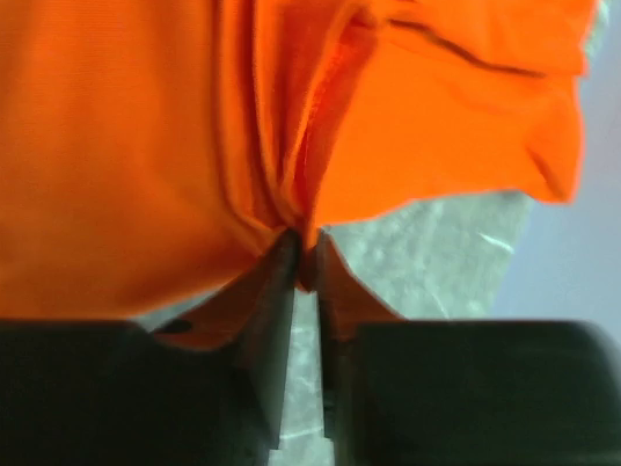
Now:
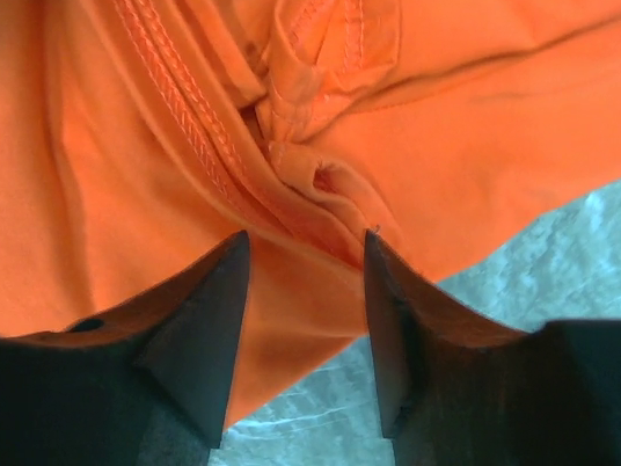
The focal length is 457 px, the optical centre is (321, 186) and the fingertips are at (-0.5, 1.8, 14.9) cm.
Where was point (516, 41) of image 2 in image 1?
[482, 49]
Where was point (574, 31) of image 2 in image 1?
[513, 68]
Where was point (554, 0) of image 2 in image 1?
[511, 37]
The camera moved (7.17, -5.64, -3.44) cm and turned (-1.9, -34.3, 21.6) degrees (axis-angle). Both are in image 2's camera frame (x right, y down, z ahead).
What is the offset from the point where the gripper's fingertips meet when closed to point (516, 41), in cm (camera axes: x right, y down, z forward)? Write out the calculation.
Match in image 1: (482, 49)
Lens distortion: small
Corrected for the turn = (482, 49) rotated by (1.9, 34.3, -21.6) degrees = (813, -188)
Shift in x = 813 - 516 = 297 px
Pixels from centre = 813 - 321 = 492 px
Depth = (focal length * move right - pixels from centre * move ahead) / shift = (457 * 7.17 - 492 * (-3.44)) / 297 = (3276.69 - (-1692.48)) / 297 = 4969.17 / 297 = 16.7 cm
Right of the camera = (x - centre x) * depth / focal length = (516 - 321) * 16.7 / 457 = 7.1 cm
Down from the camera = (y - centre y) * depth / focal length = (41 - 186) * 16.7 / 457 = -5.3 cm
Offset = (right, down, depth) - fingertips = (7.1, -5.3, 16.7) - (-0.5, 1.8, 14.9) = (7.6, -7.1, 1.8) cm
Would the fingertips close on that exact spot? no
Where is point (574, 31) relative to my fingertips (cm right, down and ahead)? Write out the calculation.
Match in image 1: (513, 68)
Lens distortion: small
Corrected for the turn = (513, 68) rotated by (1.9, 34.3, -21.6) degrees = (895, -201)
Shift in x = 895 - 574 = 321 px
Pixels from centre = 895 - 321 = 574 px
Depth = (focal length * move right - pixels from centre * move ahead) / shift = (457 * 7.17 - 574 * (-3.44)) / 321 = (3276.69 - (-1974.56)) / 321 = 5251.25 / 321 = 16.4 cm
Right of the camera = (x - centre x) * depth / focal length = (574 - 321) * 16.4 / 457 = 9.1 cm
Down from the camera = (y - centre y) * depth / focal length = (31 - 186) * 16.4 / 457 = -5.6 cm
Offset = (right, down, depth) - fingertips = (9.1, -5.6, 16.4) - (-0.5, 1.8, 14.9) = (9.6, -7.4, 1.5) cm
Would the fingertips close on that exact spot? no
